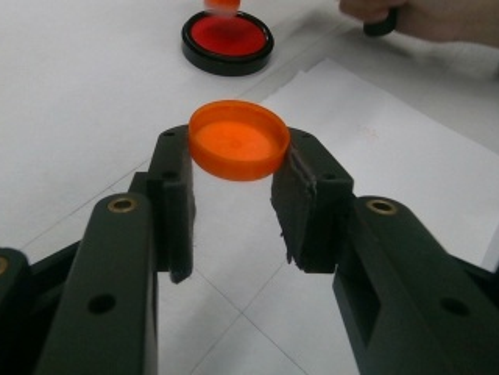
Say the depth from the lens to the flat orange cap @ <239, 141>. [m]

0.111 m.

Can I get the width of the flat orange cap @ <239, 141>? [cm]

3.2 cm.

